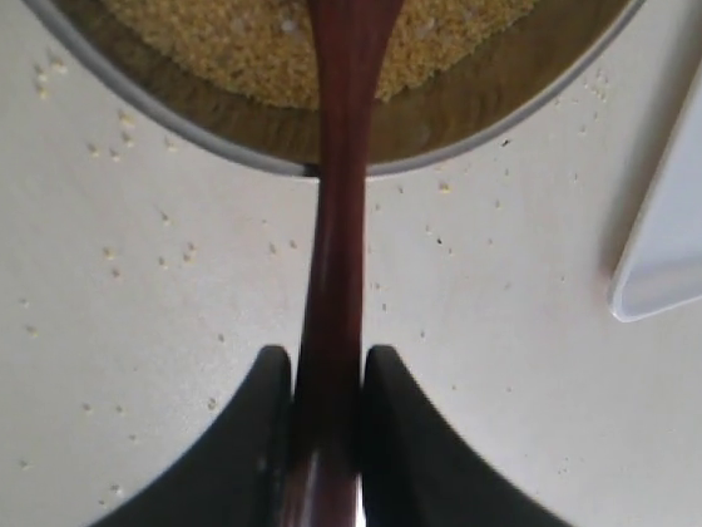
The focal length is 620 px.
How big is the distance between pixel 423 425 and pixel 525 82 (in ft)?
0.249

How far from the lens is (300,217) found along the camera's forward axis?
0.643 ft

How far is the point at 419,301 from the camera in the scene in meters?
0.251

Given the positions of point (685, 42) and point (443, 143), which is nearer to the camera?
point (443, 143)

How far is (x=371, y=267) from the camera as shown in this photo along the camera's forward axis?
225 millimetres

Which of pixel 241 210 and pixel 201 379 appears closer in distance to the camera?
pixel 241 210

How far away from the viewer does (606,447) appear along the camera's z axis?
1.435 ft

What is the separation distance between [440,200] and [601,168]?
83 millimetres

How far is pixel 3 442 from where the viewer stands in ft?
0.607

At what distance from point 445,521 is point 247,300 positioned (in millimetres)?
144

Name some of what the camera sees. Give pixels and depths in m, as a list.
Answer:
- bowl (475, 93): 0.129 m
- tray (685, 205): 0.308 m
- spoon (339, 205): 0.102 m

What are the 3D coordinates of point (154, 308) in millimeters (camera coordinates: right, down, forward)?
(-59, 13, 186)

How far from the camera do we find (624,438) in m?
0.446

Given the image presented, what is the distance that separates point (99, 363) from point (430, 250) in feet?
0.401

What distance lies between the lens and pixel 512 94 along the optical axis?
0.127 meters

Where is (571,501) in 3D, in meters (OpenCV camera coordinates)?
(0.156, 0.168, 0.460)

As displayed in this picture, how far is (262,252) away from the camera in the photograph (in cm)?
19.6

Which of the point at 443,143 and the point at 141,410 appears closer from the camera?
the point at 443,143
